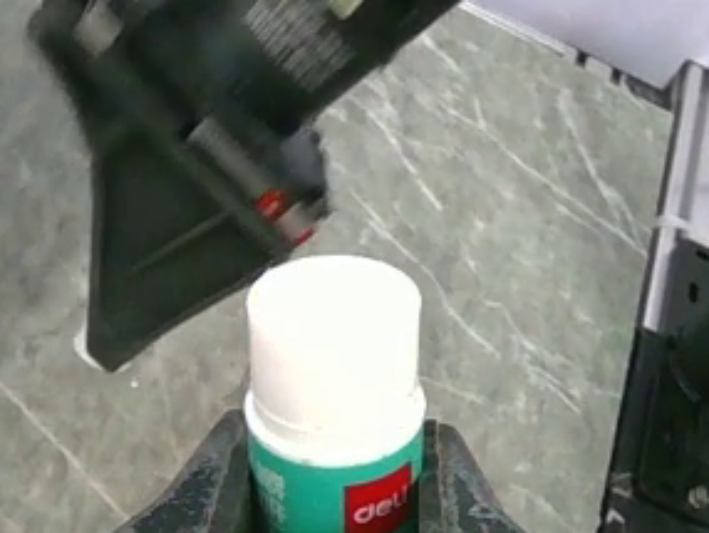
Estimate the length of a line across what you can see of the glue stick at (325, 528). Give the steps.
True size: about 1.4 cm
Edge pixels: (266, 528), (415, 528)
Size in pixels = 415 - 266 = 149 px
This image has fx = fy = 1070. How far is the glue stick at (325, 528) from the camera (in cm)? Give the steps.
Depth = focal length * true size / size in pixels = 1070 * 1.4 / 149 = 10.1 cm
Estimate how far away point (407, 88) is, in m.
0.707
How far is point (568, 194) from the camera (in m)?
0.707
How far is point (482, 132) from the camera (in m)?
0.709
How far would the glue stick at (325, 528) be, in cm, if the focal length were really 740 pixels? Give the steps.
Depth = focal length * true size / size in pixels = 740 * 1.4 / 149 = 7.0 cm
